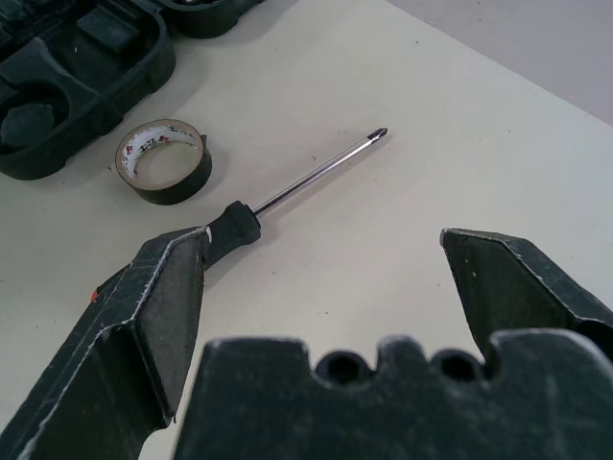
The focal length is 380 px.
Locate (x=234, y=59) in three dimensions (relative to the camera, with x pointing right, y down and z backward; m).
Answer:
(-0.051, -0.123, -0.271)

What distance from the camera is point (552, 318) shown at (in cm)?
6.4

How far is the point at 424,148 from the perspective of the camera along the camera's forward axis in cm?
23.8

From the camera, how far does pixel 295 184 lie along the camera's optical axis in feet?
0.752

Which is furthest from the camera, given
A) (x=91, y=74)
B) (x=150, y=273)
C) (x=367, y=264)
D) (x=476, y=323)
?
(x=91, y=74)

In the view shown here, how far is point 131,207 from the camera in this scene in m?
0.230

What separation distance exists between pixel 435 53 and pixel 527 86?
0.066 m

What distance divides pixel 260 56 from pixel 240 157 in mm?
85

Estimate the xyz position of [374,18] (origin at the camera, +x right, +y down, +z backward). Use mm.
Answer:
(51, -158, -283)

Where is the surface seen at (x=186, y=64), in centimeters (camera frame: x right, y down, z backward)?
(-8.6, -11.9, -27.1)

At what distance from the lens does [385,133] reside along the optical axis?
0.240m

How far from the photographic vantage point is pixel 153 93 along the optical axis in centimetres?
26.1

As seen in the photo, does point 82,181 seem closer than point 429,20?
Yes

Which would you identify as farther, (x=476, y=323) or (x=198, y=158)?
(x=198, y=158)

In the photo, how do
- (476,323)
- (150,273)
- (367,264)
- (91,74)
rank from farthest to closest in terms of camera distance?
1. (91,74)
2. (367,264)
3. (476,323)
4. (150,273)

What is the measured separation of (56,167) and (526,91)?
12.18 inches

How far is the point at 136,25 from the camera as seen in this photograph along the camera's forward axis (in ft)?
0.855

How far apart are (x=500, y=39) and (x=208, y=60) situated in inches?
8.27

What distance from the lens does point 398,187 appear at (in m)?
0.228

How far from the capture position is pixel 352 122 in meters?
0.247

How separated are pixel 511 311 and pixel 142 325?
6.7 cm

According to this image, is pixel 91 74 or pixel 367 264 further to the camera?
pixel 91 74

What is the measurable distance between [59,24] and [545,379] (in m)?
0.342
